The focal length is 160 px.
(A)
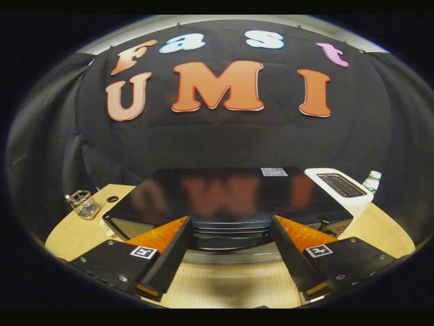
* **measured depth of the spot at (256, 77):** 52.9 centimeters
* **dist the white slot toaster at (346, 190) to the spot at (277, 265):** 26.0 centimeters
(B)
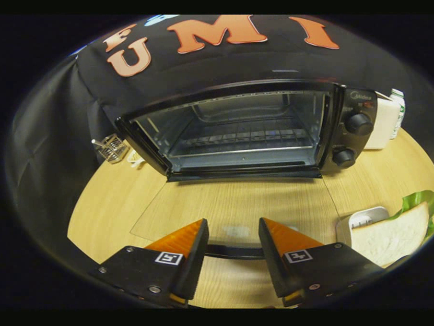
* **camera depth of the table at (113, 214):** 32.3 centimeters
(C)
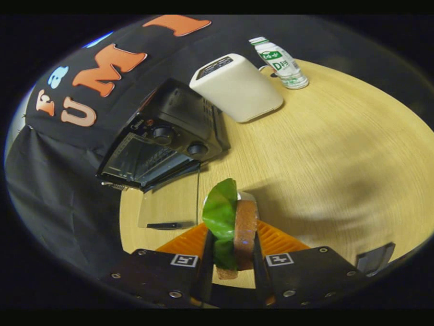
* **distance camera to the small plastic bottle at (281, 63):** 23.2 centimeters
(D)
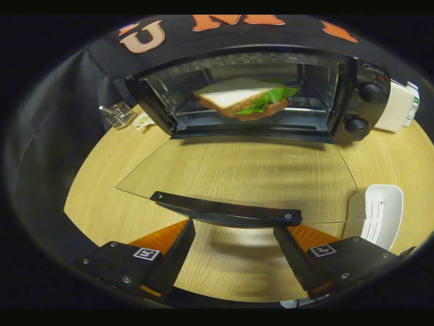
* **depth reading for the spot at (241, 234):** 17.5 centimeters
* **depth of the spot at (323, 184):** 17.9 centimeters
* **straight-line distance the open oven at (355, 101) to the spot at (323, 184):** 13.8 centimeters
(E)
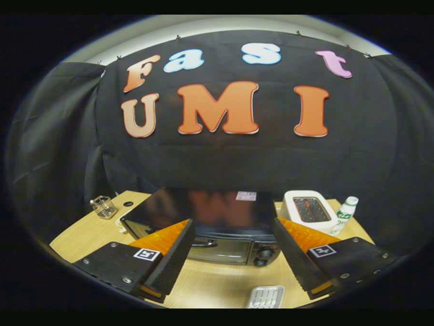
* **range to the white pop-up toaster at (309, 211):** 36.0 centimeters
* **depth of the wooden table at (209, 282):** 28.1 centimeters
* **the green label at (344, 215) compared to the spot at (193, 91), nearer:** the green label at (344, 215)
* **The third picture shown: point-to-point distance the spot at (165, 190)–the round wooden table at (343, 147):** 43.1 centimeters
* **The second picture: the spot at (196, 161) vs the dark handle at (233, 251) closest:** the dark handle at (233, 251)
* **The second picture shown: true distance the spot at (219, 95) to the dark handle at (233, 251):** 20.5 centimeters
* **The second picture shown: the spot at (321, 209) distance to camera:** 18.8 centimeters
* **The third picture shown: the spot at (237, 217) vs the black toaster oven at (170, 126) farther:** the black toaster oven at (170, 126)
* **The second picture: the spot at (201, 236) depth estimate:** 11.5 centimeters
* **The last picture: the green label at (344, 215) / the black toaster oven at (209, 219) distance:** 37.4 centimeters
